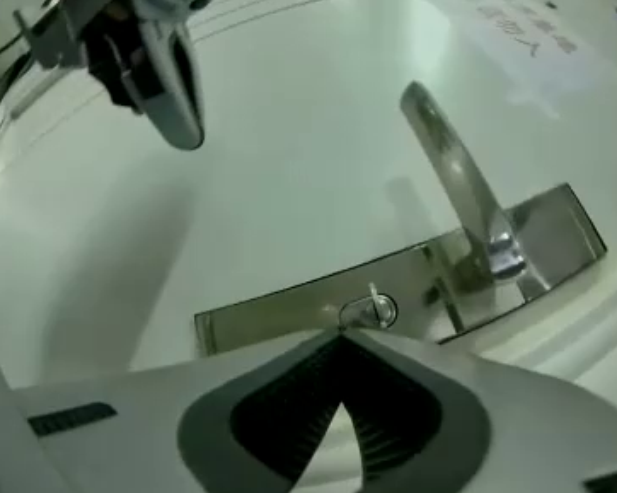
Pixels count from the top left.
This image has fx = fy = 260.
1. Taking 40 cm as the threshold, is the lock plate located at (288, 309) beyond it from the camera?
No.
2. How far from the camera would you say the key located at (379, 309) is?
Approximately 16.1 cm.
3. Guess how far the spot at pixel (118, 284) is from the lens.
Approximately 23.1 cm.
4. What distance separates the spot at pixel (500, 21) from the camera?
Approximately 21.6 cm.
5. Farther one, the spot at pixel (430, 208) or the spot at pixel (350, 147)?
The spot at pixel (350, 147).
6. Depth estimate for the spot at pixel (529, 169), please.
Approximately 16.5 cm.
